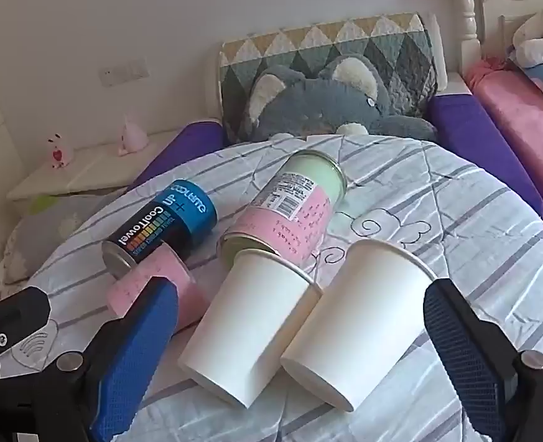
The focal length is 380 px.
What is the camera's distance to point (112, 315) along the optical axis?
33.2 cm

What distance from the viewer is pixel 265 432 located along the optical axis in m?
0.21

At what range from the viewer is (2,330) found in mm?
120

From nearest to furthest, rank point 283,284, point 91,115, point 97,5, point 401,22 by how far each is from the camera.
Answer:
1. point 283,284
2. point 401,22
3. point 97,5
4. point 91,115

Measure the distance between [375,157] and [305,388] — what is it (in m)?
0.31

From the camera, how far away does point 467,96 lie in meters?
0.92

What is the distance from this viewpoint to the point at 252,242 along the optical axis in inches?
11.19

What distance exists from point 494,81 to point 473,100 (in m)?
0.18

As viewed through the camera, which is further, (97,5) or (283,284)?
(97,5)

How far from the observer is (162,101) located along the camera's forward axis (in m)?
1.46

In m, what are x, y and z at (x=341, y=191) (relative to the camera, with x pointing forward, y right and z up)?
(0.370, 0.068, 0.028)

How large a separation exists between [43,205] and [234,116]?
0.82m

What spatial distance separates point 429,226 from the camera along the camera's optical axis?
33.1 centimetres

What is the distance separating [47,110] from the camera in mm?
1613

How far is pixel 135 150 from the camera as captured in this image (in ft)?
4.68

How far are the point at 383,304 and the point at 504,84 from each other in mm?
1053

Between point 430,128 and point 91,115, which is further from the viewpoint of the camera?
point 91,115

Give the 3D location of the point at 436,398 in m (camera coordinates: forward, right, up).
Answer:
(0.196, 0.095, -0.108)

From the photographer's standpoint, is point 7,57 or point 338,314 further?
point 7,57

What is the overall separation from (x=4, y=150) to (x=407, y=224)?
215.7cm

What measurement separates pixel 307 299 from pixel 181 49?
1330 millimetres

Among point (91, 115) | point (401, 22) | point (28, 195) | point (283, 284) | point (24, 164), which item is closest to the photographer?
point (283, 284)

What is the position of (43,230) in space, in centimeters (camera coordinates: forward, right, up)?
(118.5, -80.3, -4.9)
